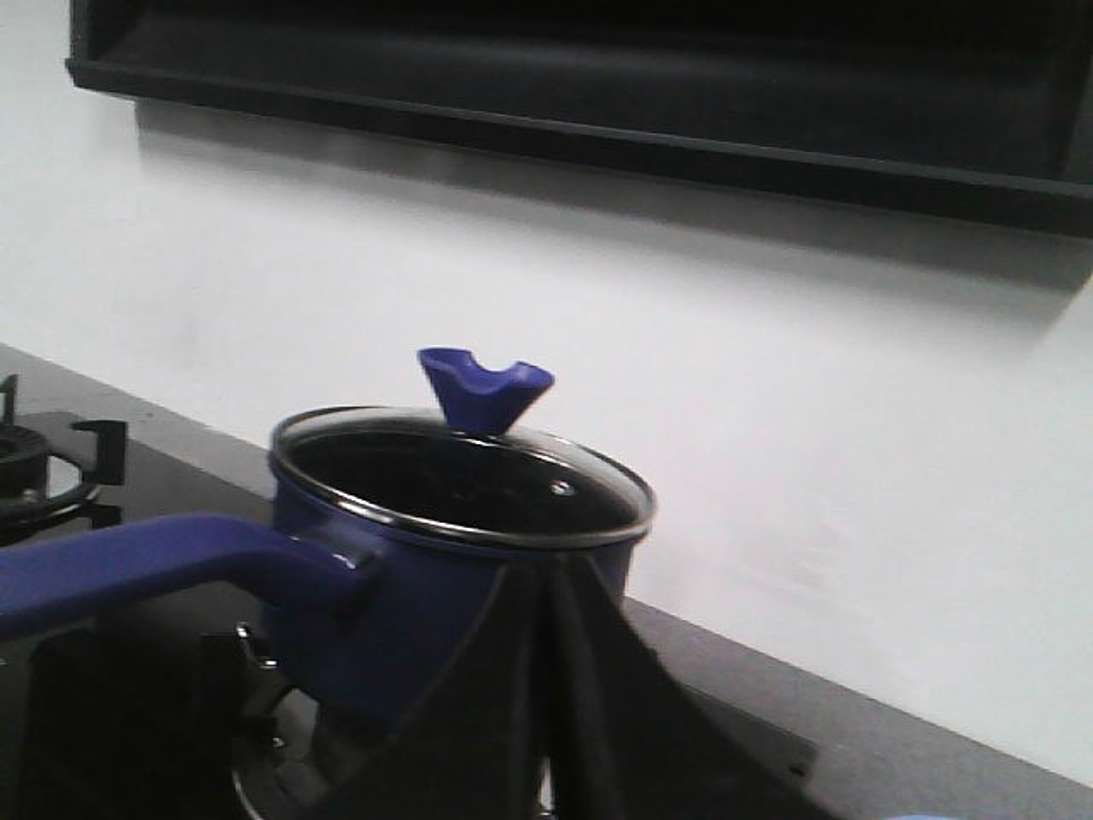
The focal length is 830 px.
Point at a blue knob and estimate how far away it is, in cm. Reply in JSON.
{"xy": [482, 388], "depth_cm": 34.8}
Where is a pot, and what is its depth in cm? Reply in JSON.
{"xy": [402, 598], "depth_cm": 29.8}
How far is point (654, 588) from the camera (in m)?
0.641
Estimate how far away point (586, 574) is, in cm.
10.5
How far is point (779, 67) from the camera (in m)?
0.527
